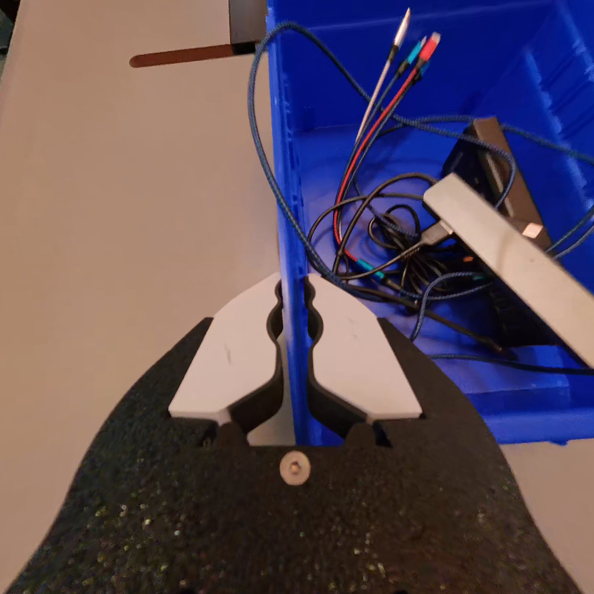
From the lens, the point at [178, 101] is about 11in away.
From the viewpoint of this photo, the point at [588, 93] is 6in away.
Between the point at [313, 457] and the point at [79, 141], the one that comes first in depth is the point at [313, 457].
